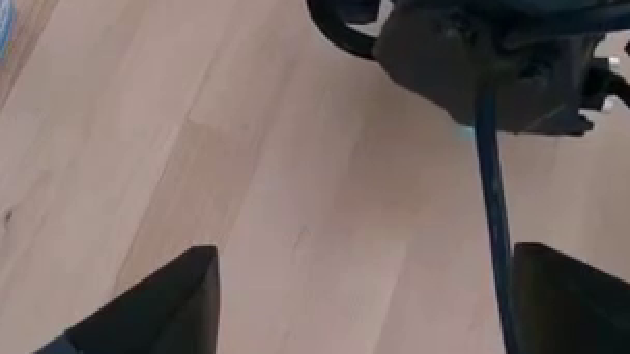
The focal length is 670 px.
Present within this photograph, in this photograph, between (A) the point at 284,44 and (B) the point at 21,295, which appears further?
(A) the point at 284,44

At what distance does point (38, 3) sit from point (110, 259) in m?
0.154

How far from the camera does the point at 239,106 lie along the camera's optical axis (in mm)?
387

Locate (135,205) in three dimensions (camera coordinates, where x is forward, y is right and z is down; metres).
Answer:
(0.367, -0.097, 0.016)

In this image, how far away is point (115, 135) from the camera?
374 mm

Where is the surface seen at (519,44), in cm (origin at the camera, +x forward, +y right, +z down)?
(18.9, 5.7, -3.7)

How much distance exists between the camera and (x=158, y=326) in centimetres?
7.6

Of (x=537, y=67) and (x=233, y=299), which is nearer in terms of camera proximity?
(x=537, y=67)

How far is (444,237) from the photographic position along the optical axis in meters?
0.385

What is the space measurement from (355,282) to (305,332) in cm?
3.8

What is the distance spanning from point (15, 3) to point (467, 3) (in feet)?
0.967

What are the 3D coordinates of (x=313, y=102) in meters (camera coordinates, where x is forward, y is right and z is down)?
(0.393, -0.001, -0.043)

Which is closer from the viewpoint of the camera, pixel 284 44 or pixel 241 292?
pixel 241 292

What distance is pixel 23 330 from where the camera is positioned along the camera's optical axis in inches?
13.60

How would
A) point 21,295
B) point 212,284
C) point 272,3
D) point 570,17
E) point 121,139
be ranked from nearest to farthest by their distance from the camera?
1. point 212,284
2. point 570,17
3. point 21,295
4. point 121,139
5. point 272,3

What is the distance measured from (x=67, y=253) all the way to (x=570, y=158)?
292mm

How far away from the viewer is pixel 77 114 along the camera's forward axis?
374mm

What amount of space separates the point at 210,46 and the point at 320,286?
0.151 m

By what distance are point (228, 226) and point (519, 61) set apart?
21.5 cm

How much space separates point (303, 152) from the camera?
0.386m

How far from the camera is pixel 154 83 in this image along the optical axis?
1.259ft

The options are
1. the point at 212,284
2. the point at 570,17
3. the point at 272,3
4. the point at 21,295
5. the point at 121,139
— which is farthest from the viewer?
the point at 272,3

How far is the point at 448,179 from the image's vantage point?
394 millimetres
